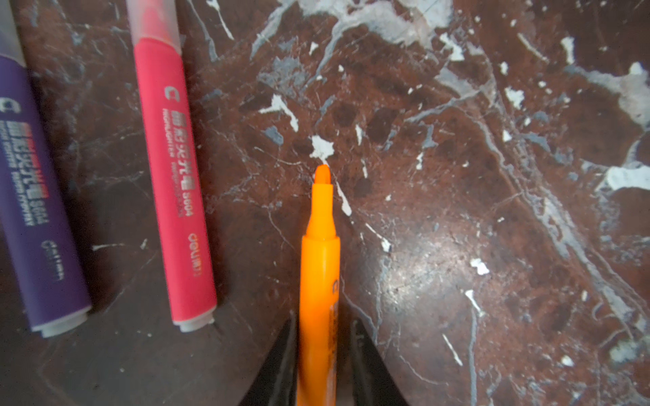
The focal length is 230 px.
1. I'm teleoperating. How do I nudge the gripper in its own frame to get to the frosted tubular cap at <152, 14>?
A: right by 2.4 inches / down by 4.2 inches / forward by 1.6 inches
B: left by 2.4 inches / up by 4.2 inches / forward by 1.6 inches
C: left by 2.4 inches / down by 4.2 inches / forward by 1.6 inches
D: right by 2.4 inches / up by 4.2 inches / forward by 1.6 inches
B
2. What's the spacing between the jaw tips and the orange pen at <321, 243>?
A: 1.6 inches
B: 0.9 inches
A
